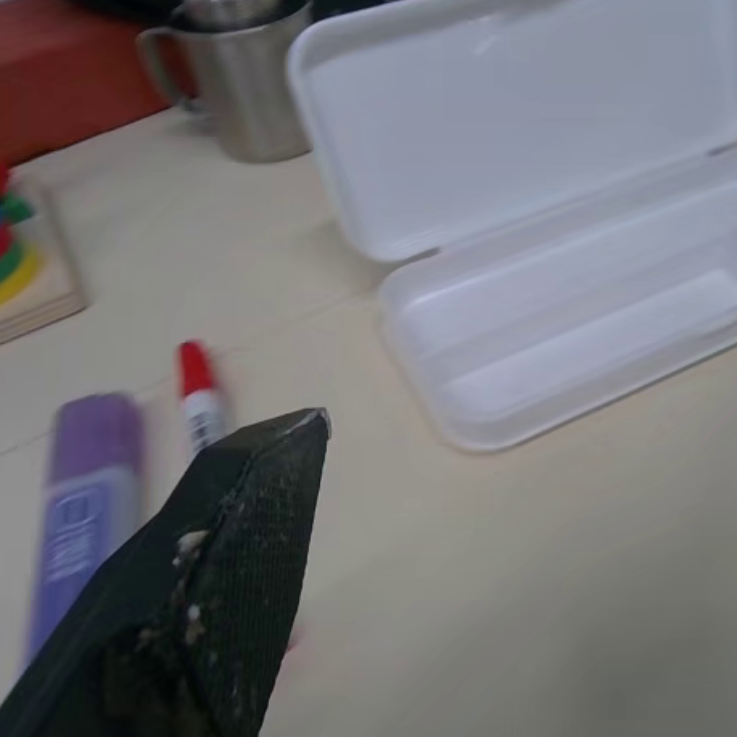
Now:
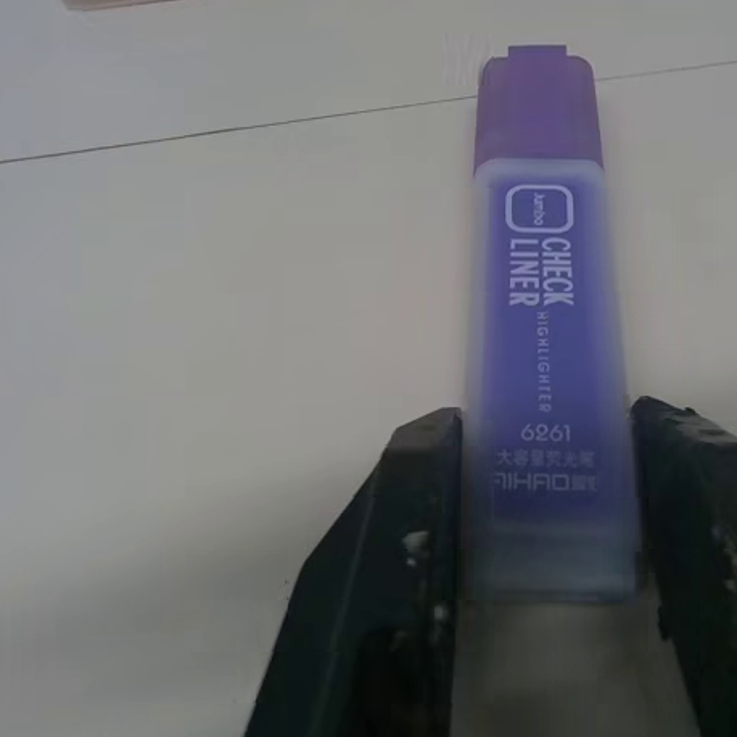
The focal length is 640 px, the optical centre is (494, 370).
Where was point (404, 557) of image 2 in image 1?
on the gripper
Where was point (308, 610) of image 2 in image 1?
on the gripper
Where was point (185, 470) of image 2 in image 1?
out of view
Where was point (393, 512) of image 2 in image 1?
on the gripper
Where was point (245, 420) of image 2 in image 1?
out of view
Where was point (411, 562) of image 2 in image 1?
on the gripper
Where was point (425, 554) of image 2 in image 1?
on the gripper
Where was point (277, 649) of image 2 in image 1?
on the gripper
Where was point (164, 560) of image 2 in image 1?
out of view
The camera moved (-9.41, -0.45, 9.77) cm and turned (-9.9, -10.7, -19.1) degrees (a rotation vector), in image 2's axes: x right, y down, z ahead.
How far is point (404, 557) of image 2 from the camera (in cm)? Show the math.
Match in image 1: it moves with the camera, so can't triangulate
Depth by eye ≈ 6.7 cm
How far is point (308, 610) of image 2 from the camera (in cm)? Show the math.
Match in image 1: it moves with the camera, so can't triangulate
Depth by eye ≈ 6.4 cm
